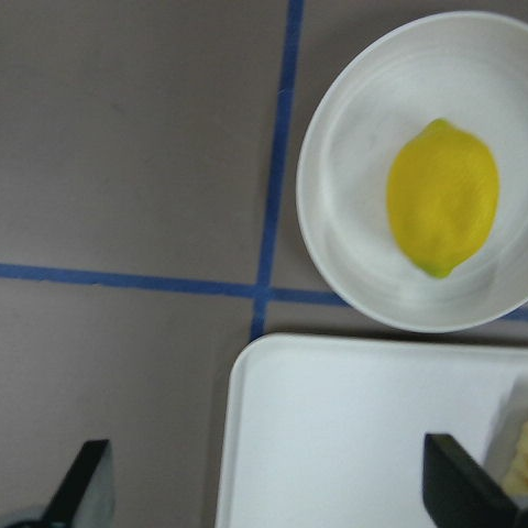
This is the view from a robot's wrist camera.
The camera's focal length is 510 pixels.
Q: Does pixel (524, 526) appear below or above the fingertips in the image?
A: In the image, pixel (524, 526) is below the fingertips.
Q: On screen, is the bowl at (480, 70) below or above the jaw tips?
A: The bowl at (480, 70) appears above the jaw tips in the shot.
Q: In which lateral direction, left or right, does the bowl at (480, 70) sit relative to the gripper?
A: It's right for the bowl at (480, 70).
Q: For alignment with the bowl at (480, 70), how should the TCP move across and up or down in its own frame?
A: Move the gripper 0.150 meters right and 0.167 meters up.
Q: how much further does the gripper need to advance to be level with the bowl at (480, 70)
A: About 0.181 meters.
